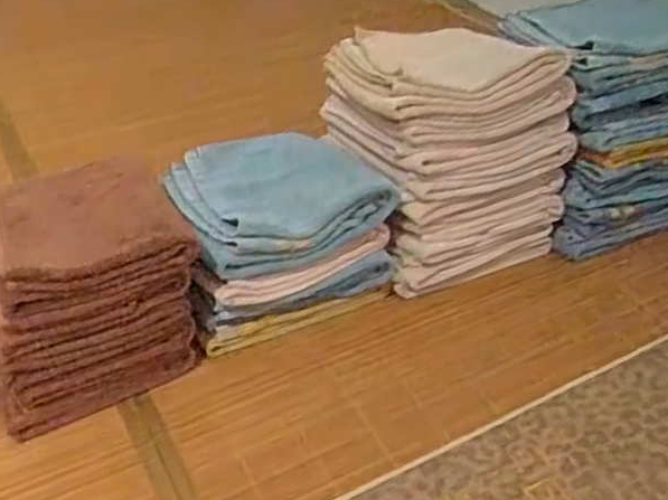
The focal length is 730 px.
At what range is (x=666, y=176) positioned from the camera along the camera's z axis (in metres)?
0.695

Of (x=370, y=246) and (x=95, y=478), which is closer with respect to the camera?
(x=95, y=478)

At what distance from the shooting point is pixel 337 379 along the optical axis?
0.564 m

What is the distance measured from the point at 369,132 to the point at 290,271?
0.160 meters

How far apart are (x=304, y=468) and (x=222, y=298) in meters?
0.142

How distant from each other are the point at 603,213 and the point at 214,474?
421 millimetres

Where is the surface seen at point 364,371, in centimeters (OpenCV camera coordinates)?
(2.3, 9.4, 57.2)

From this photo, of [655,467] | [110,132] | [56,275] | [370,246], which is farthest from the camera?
[110,132]

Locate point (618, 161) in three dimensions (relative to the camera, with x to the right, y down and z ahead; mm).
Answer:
(249, -78, 664)

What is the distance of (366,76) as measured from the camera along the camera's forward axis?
2.118 feet

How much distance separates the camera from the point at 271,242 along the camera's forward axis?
1.863 feet

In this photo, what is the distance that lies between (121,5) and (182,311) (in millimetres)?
1054

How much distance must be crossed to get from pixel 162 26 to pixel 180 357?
89.0 cm

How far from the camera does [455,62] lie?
70.9 cm

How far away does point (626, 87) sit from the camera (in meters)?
0.637

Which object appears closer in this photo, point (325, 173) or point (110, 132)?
point (325, 173)

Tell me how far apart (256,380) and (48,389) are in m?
0.152

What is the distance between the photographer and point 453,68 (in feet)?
2.339

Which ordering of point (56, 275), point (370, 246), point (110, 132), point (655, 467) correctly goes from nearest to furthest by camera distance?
point (56, 275) → point (655, 467) → point (370, 246) → point (110, 132)

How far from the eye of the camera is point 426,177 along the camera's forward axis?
24.15 inches

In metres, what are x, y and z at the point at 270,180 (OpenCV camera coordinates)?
(-0.056, -0.061, 0.641)

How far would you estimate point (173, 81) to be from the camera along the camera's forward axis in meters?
1.028
